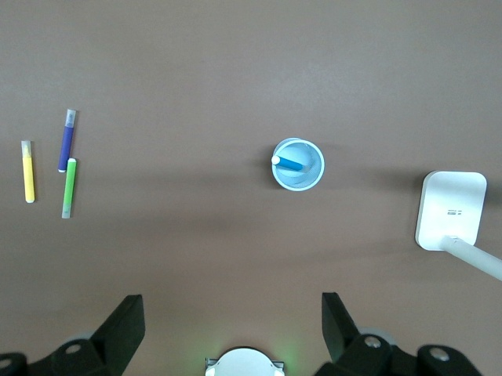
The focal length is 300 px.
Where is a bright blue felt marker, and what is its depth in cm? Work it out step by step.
Pixel: (70, 113)
Edges: (62, 172), (71, 110)
Size in the image = √((71 - 62)² + (172 - 110)²) = 63 px
Actual size ≈ 12.9 cm
Distance from the camera = focal length × actual size / size in the image = 300 × 12.9 / 63 = 61.4 cm
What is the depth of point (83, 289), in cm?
69.5
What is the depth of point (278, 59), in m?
0.58
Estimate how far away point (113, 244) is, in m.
0.67
